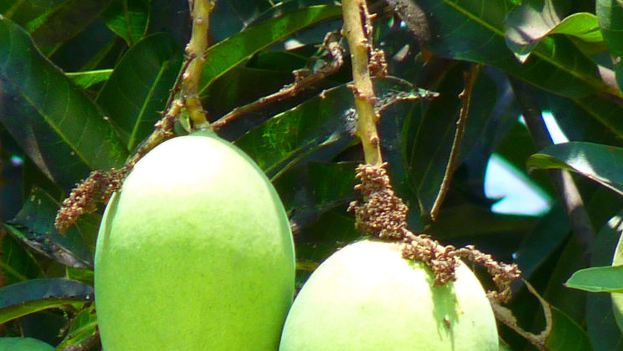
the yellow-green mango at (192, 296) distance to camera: 489 mm.
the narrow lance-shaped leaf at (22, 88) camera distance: 607 mm.
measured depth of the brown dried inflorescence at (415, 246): 501 mm.
